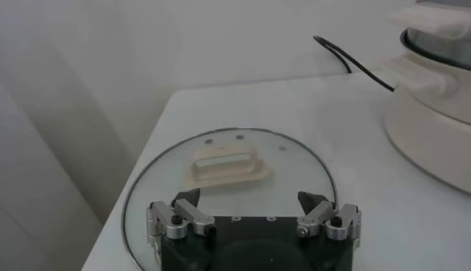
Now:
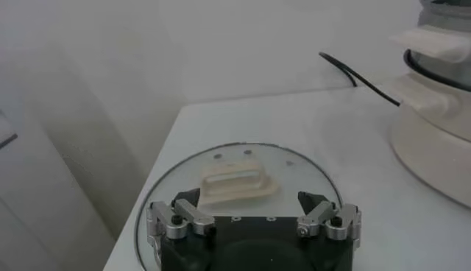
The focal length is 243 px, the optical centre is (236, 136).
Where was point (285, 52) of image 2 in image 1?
[279, 36]
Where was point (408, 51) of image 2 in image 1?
[405, 32]
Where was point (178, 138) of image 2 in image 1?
[168, 124]
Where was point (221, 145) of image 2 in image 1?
[213, 130]
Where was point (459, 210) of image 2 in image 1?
[451, 193]
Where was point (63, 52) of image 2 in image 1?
[46, 33]
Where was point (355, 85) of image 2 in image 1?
[350, 72]
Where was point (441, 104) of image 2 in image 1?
[438, 84]
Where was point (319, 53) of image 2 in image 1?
[313, 36]
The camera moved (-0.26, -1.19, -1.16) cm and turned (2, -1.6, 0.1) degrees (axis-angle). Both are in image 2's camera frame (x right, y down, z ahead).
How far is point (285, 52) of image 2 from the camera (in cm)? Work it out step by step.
Match in image 1: (279, 36)
Lens distortion: small
Without the rotation = (279, 36) rotated by (-2, 1.6, -0.1) degrees = (285, 45)
Shift in y = 45 - 52 = -7 px, too small to triangulate
Depth by eye ≈ 57.8 cm
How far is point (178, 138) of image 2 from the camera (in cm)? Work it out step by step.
Match in image 1: (168, 124)
Lens distortion: small
Without the rotation = (168, 124) rotated by (-2, 1.6, -0.1) degrees = (175, 133)
Shift in y = 133 - 138 = -5 px, too small to triangulate
Depth by eye ≈ 50.5 cm
